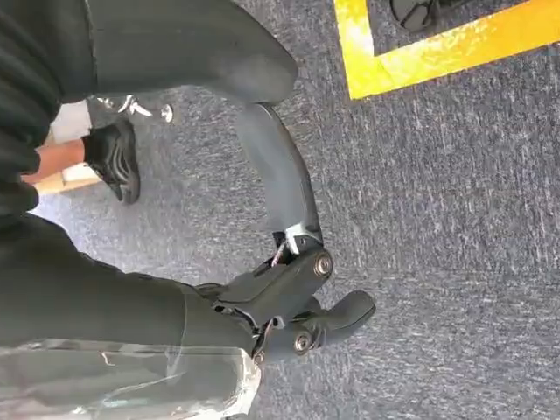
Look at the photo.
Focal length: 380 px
What's the distance to the surface at (x=493, y=358) from the camera position? Roughly is fine.
Answer:
58 centimeters
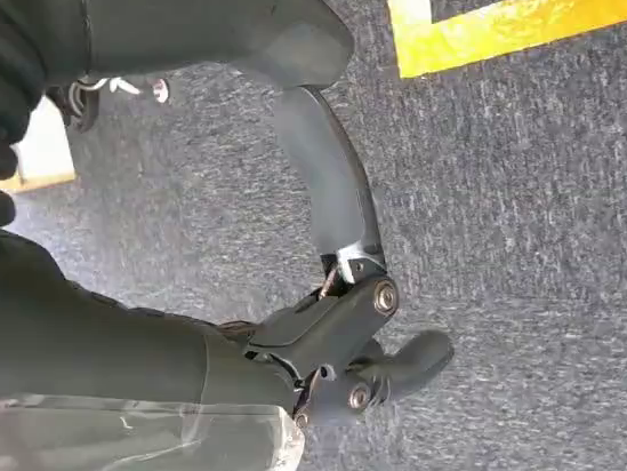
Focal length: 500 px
What's the distance to the surface at (x=561, y=292) from the camera position? Roughly is fine.
Answer:
59 centimeters
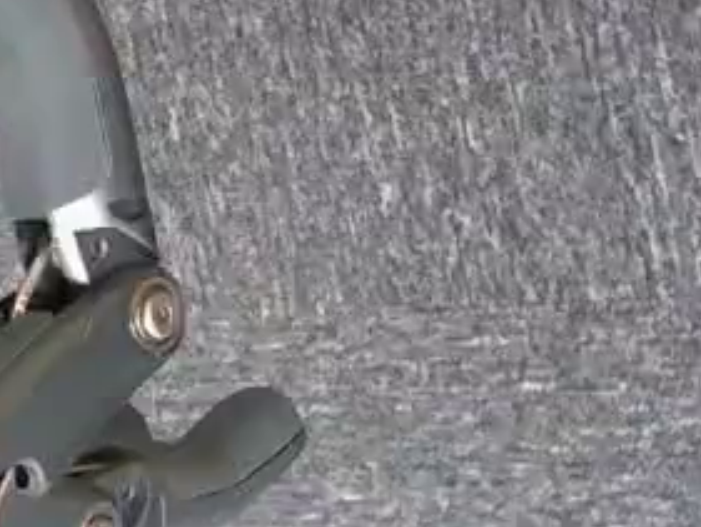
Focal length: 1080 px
What's the distance to the surface at (x=310, y=523) from the camera position? Roughly is fine.
Answer:
76 centimeters
